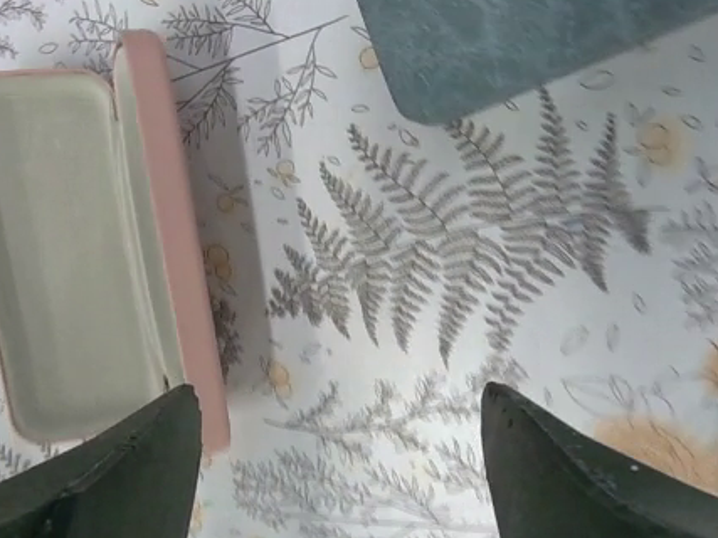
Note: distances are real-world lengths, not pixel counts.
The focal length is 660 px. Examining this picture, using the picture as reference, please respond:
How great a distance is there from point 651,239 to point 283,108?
15.0 centimetres

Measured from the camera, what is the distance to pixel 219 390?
0.253 metres

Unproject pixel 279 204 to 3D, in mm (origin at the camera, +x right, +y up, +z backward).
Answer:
(-34, 27, -282)

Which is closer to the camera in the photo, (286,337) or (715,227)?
(715,227)

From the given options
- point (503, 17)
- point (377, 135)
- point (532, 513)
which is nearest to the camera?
point (532, 513)

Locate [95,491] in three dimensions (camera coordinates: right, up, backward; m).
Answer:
(-0.035, -0.030, -0.085)

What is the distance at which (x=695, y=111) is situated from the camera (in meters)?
0.221

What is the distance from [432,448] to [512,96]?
143 millimetres

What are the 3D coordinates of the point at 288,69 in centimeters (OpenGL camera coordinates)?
(-2.9, 8.0, -27.1)

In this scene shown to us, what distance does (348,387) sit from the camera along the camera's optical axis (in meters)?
0.283

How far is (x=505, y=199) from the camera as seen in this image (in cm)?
24.7

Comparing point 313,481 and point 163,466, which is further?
point 313,481

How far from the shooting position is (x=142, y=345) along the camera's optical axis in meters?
0.317

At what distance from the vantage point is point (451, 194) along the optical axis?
0.834ft

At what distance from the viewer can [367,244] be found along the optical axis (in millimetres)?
270

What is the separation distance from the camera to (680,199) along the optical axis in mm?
226

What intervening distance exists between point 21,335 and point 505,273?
0.696ft

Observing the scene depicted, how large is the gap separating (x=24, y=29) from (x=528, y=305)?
26.7 centimetres

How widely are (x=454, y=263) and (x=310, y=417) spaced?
0.097 meters

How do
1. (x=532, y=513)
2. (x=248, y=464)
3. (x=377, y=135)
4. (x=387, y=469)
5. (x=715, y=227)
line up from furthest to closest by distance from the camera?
(x=248, y=464) > (x=387, y=469) > (x=377, y=135) > (x=715, y=227) > (x=532, y=513)

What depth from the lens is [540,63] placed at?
7.98 inches

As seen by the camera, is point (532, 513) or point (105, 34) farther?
point (105, 34)

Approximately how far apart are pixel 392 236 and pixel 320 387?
76 mm
